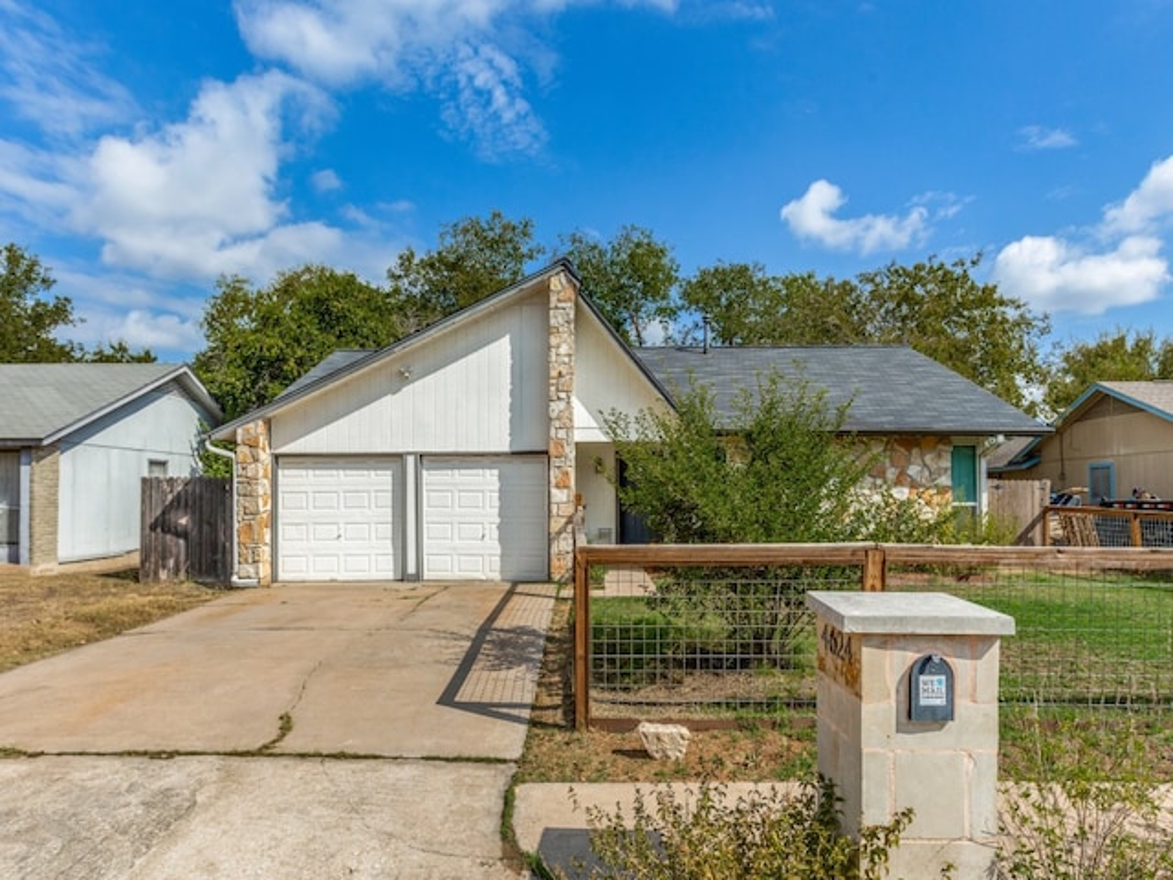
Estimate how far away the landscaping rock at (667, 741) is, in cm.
432.0
